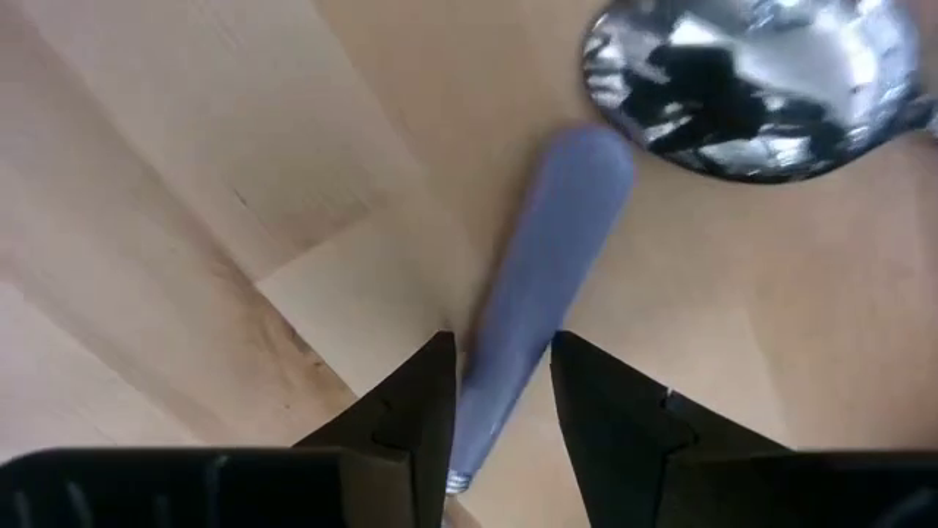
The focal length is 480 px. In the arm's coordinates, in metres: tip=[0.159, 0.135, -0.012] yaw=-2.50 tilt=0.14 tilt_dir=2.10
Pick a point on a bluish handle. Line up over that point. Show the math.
Bluish handle: pixel (535, 294)
Where the gripper would land: (511, 347)
Offset right in the image ≈ 0.005 m
Offset up in the image ≈ 0.016 m
Image right, in the arm's axes = (cos(yaw), sin(yaw)) = (cos(-2.50), sin(-2.50)) = (-0.801, -0.598)
Image up, in the arm's axes = (-sin(yaw), cos(yaw)) = (0.598, -0.801)
Move = offset right × image right + offset up × image up = 0.005 × (-0.801, -0.598) + 0.016 × (0.598, -0.801) = (0.006, -0.016) m
New position = tip + move = (0.159, 0.135) + (0.006, -0.016) = (0.165, 0.119) m
Length of the move = √(0.006² + (-0.016)²) = 0.017 m
Already lined up (within 0.02 m)? 0.017 < 0.02, so yes
